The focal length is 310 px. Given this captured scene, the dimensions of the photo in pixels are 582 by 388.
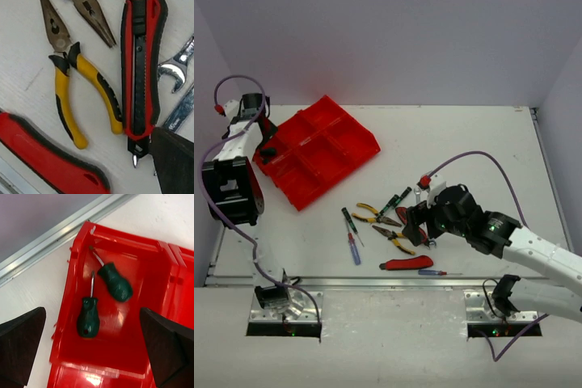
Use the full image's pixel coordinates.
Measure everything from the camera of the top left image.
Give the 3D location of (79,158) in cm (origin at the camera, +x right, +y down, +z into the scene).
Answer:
(-1.8, 6.1, 30.4)

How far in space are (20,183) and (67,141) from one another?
69 mm

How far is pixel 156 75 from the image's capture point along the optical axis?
28.4 centimetres

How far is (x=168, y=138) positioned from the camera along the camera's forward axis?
0.130 metres

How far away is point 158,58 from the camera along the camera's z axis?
284 mm

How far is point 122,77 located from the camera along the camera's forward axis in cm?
28.8

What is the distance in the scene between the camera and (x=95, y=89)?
0.991 ft

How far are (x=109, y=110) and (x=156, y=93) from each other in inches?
1.75

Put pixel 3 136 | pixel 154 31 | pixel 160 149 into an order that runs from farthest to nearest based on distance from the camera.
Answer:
pixel 3 136 > pixel 154 31 > pixel 160 149

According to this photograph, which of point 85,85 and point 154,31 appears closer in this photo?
point 154,31

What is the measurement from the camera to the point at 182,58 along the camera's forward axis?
29.1cm

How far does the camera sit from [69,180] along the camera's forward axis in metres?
0.286

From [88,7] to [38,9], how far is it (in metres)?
0.054

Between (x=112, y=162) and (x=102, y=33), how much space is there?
125mm

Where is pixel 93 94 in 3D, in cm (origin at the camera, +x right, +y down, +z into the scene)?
(-0.4, -0.3, 30.2)

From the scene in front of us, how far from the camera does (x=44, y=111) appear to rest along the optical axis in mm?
309

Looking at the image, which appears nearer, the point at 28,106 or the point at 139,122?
the point at 139,122
